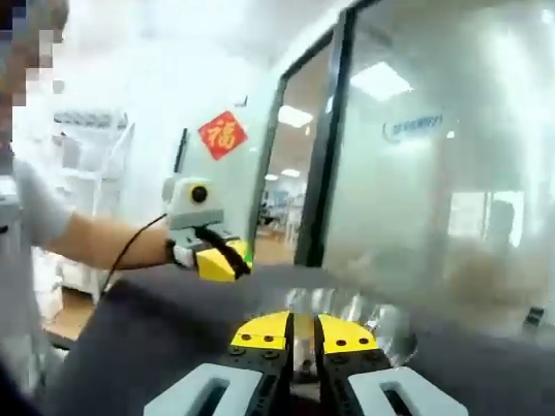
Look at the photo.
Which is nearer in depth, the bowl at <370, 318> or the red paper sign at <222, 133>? bowl
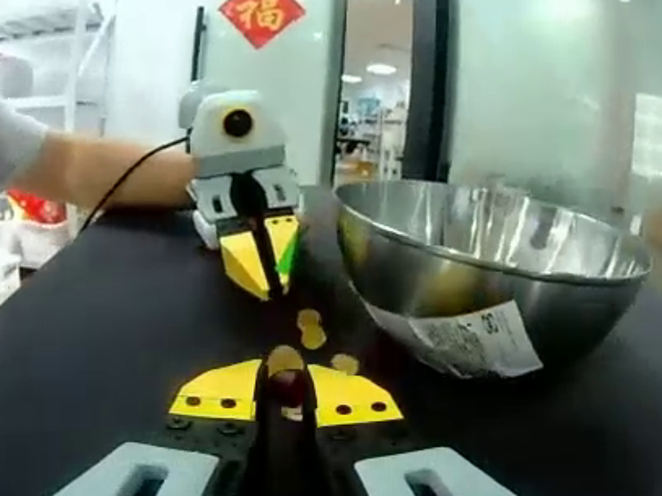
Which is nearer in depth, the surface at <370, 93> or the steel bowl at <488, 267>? steel bowl at <488, 267>
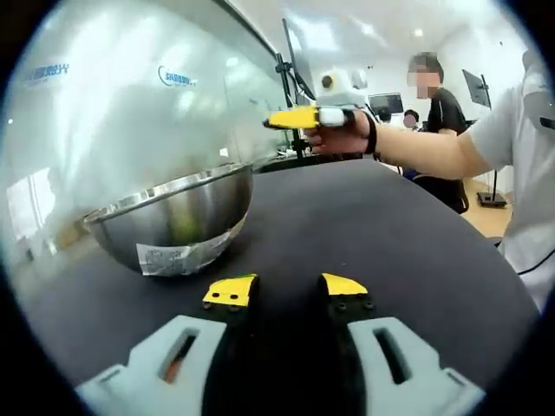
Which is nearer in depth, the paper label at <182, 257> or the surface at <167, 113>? paper label at <182, 257>
